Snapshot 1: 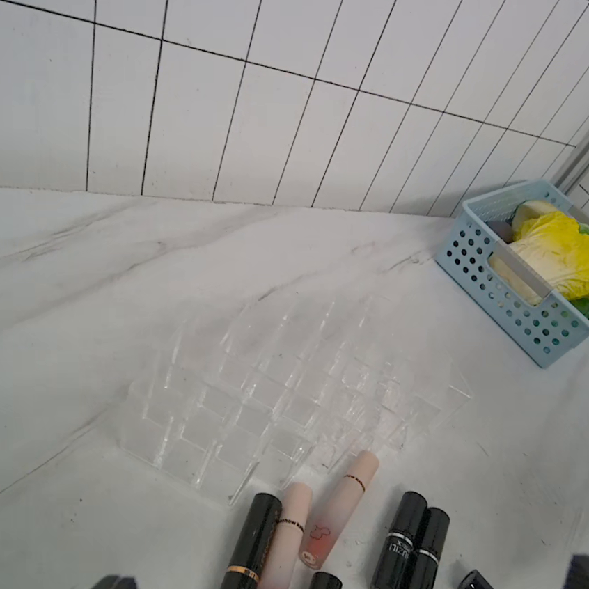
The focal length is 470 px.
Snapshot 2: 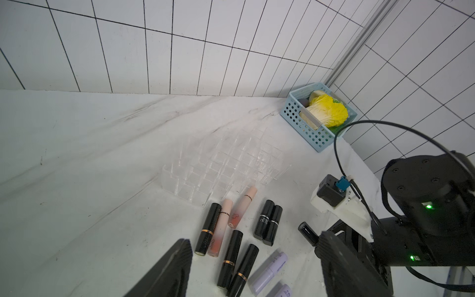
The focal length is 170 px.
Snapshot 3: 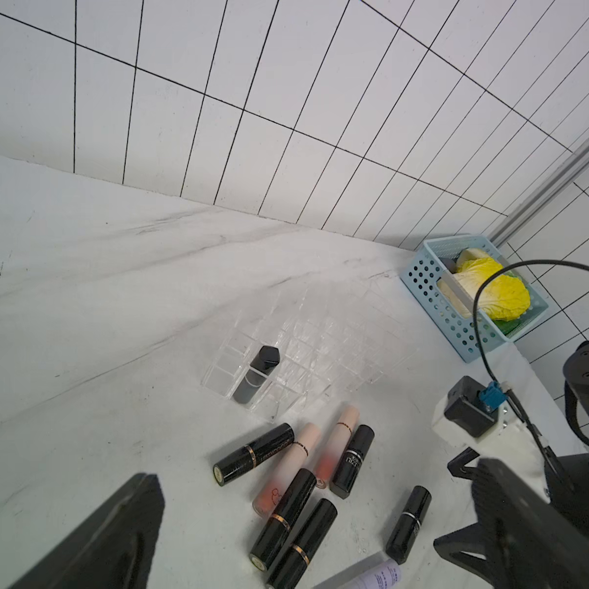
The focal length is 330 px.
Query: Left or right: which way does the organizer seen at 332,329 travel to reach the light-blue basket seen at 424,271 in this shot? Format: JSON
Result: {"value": "right"}
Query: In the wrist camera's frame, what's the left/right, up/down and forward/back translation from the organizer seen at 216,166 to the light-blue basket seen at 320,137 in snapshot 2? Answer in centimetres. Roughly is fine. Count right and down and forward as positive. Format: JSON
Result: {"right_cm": 30, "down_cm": -7, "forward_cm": 14}
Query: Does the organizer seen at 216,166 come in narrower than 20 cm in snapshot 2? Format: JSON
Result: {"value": true}
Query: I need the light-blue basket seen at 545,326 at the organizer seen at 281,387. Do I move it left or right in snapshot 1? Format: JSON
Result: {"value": "left"}
